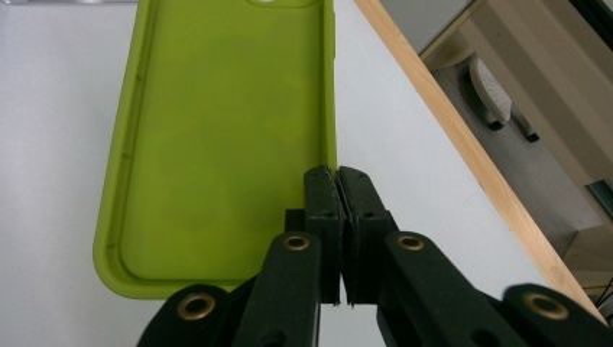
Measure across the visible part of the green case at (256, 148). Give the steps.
True size: about 7.0 cm
Opposite edges: (112, 148), (334, 148)
Size in pixels = 334 - 112 = 222 px
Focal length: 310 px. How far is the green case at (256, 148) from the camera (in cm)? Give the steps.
Distance from the camera = focal length * true size / size in pixels = 310 * 7.0 / 222 = 9.8 cm
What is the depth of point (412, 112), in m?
0.382
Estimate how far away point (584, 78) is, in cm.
105.0
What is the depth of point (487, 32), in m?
1.228
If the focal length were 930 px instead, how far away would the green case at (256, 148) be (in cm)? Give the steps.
Distance from the camera = focal length * true size / size in pixels = 930 * 7.0 / 222 = 29.3 cm
